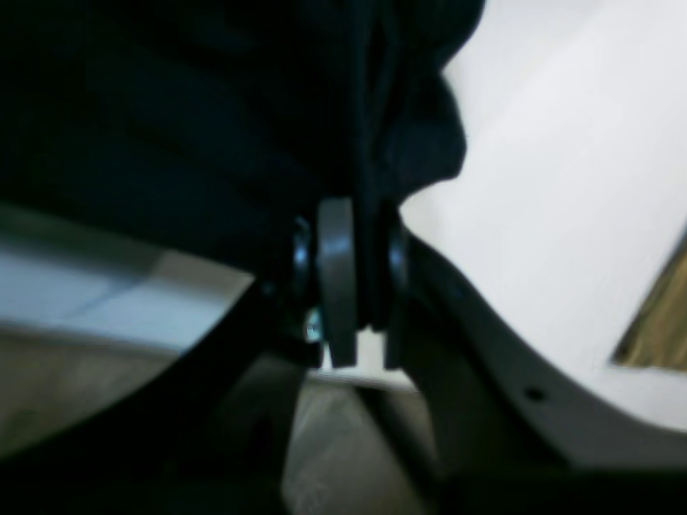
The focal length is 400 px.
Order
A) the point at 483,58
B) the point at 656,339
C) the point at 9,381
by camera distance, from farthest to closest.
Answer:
the point at 9,381
the point at 656,339
the point at 483,58

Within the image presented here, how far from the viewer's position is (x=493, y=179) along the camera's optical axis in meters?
0.191

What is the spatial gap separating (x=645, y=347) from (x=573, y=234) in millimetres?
163

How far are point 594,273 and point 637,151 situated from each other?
79 millimetres

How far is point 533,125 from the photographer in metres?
0.188

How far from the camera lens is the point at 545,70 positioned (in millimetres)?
179

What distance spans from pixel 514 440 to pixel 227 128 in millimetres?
114

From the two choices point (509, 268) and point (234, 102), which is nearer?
point (234, 102)

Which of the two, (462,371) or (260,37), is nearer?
(462,371)

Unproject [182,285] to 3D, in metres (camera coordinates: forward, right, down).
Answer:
(0.148, -0.059, 0.010)

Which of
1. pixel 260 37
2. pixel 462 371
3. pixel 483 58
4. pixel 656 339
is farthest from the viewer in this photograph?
pixel 656 339

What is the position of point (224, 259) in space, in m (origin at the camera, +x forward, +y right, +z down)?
(0.136, -0.040, 0.001)

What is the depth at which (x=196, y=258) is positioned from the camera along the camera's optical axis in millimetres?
135

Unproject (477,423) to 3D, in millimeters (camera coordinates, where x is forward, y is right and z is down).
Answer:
(59, 21, 25)

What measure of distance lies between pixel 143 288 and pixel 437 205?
0.127m

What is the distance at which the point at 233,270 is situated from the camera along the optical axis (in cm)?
14.0

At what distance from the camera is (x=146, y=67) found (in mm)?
115

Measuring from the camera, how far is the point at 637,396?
356 millimetres

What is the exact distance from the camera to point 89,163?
0.116 m

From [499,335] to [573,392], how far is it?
0.014 m

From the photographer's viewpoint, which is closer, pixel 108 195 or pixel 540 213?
pixel 108 195

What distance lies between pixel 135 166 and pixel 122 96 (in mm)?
20

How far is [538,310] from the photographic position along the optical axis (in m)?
0.244
